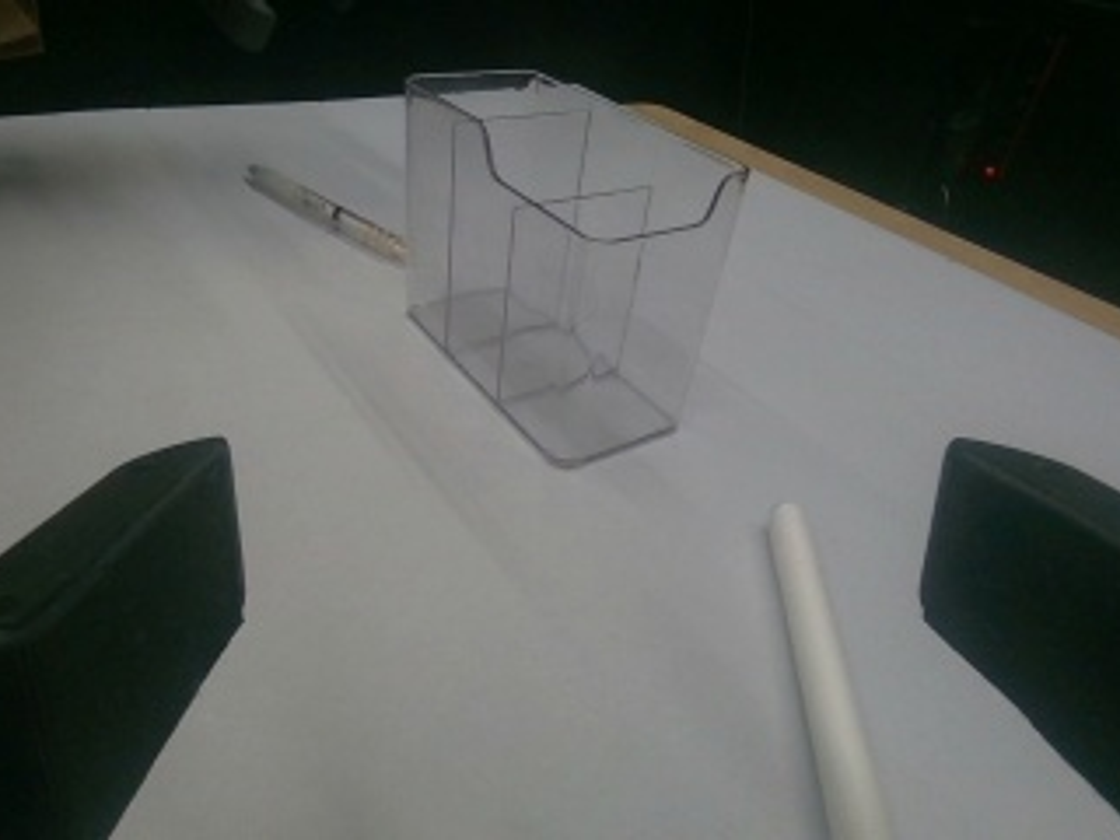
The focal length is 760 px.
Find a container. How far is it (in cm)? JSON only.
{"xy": [617, 278], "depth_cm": 23.1}
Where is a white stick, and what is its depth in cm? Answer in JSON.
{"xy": [841, 757], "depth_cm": 18.1}
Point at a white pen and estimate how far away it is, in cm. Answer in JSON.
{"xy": [292, 194], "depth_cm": 42.9}
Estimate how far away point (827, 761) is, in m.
0.182
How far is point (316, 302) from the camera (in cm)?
34.7
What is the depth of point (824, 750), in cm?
18.4
